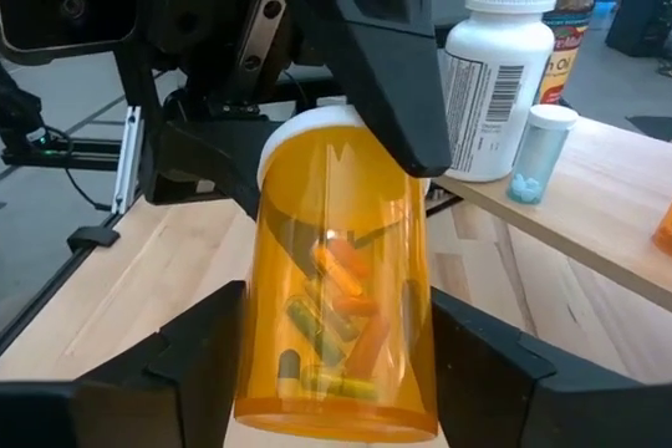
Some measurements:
Question: If a tool sweeps the white bottle at [497, 87] rightward in the camera image, does the white bottle at [497, 87] get closer to the orange pill vial at [339, 266]?
Answer: no

Question: Does reaching the orange pill vial at [339, 266] with the camera take a longer move than reaching the white bottle at [497, 87]?
Answer: no

Question: Suppose the white bottle at [497, 87] was the goal and the gripper had been traveling to the right as the camera sees it. Has it stopped short or overshot?
Answer: stopped short

